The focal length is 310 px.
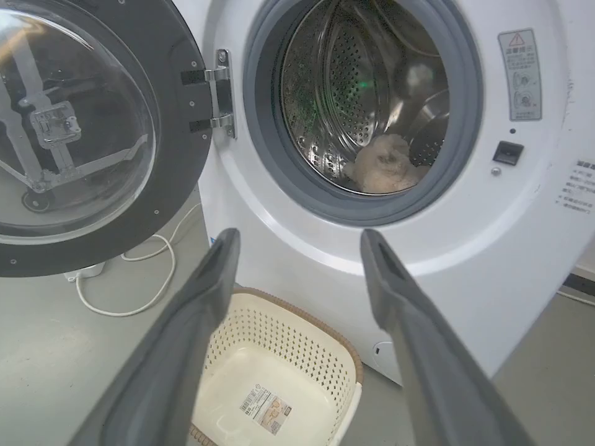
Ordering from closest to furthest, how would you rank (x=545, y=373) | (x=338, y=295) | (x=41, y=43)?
(x=41, y=43), (x=338, y=295), (x=545, y=373)

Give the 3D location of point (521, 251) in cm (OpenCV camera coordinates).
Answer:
(24.4, 3.1, 32.9)

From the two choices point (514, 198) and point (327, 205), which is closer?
point (514, 198)

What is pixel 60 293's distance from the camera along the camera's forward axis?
76.5 centimetres

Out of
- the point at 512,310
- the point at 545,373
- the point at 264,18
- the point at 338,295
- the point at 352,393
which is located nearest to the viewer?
the point at 512,310

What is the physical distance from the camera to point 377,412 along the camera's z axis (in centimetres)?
55.4

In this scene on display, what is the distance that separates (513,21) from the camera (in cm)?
26.2

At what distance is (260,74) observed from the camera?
460mm

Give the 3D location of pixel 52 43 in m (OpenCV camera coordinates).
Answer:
(-0.258, -0.189, 0.300)

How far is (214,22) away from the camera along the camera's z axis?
0.447 meters

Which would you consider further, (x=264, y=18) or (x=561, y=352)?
(x=561, y=352)

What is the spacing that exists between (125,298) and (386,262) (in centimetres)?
82.8

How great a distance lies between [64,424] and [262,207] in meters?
0.533

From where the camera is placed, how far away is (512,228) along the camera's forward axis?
0.325 metres

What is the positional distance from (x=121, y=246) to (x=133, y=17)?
0.342 metres

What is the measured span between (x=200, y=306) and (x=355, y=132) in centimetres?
79.0

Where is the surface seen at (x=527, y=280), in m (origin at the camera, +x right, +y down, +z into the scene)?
(0.258, 0.065, 0.338)

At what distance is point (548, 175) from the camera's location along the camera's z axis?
0.284 meters

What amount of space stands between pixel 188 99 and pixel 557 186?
47.5 cm

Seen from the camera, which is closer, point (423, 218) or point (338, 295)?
point (423, 218)

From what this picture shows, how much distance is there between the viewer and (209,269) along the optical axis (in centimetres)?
9.0

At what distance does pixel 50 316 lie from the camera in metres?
0.707

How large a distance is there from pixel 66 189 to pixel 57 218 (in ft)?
0.134
